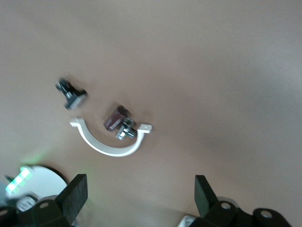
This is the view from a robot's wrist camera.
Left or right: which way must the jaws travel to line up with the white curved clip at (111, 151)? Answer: Left
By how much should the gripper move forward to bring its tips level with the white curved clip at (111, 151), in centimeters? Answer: 30.0 cm
